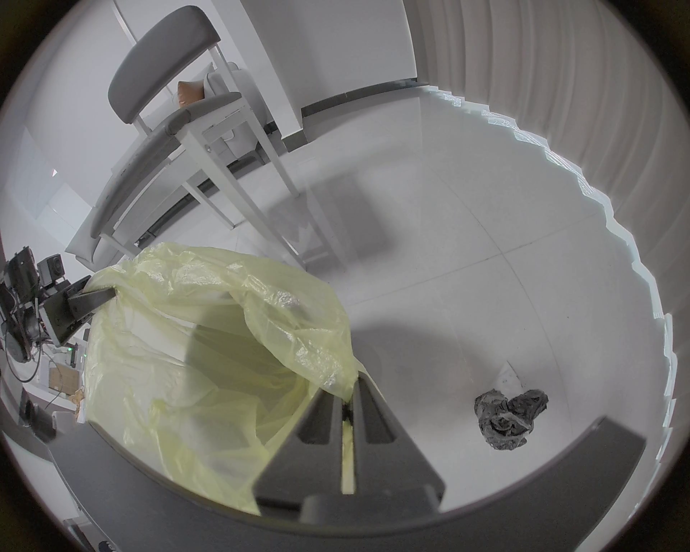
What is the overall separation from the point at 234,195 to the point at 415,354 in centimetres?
44.7

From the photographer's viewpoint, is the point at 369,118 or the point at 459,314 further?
the point at 369,118

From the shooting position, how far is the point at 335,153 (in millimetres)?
799

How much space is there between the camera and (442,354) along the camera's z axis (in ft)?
1.058

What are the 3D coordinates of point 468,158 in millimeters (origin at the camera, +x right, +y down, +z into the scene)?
(470, -447, 554)

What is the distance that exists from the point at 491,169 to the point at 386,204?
0.433 metres

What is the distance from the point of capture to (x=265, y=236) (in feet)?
1.238

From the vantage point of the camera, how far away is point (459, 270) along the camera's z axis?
1.267ft

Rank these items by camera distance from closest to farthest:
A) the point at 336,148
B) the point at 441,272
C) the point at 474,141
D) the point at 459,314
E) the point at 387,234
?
1. the point at 459,314
2. the point at 441,272
3. the point at 387,234
4. the point at 474,141
5. the point at 336,148

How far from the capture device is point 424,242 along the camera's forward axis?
44.6 cm

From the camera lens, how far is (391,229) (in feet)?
1.619

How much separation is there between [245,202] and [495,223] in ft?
1.953

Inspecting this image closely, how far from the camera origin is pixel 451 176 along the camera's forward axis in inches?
20.76

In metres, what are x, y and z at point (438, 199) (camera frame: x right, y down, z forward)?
(0.281, -0.228, 0.496)

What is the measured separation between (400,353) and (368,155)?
2.505 feet

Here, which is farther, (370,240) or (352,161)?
(352,161)

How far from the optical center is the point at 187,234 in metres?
0.905

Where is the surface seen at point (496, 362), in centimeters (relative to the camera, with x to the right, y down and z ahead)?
(29.5, 16.8, 28.0)

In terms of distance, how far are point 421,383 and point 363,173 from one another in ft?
2.271

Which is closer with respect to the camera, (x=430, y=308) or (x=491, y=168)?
(x=430, y=308)

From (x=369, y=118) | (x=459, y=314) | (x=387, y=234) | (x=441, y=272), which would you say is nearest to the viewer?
(x=459, y=314)

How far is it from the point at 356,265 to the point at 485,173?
56.8 cm

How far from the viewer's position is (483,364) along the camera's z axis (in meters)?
0.287
